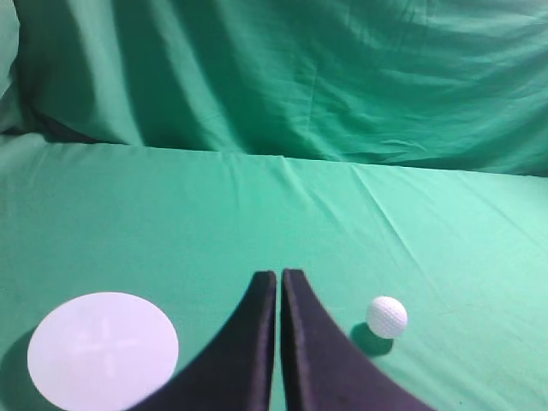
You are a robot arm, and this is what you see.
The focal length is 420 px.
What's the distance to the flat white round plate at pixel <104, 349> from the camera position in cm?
35.6

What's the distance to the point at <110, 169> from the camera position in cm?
62.2

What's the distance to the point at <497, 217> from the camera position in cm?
70.1

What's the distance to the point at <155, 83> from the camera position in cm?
67.7

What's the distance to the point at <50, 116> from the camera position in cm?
66.1

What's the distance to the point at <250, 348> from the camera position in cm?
7.8

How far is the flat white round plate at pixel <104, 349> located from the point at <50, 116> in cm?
44.5

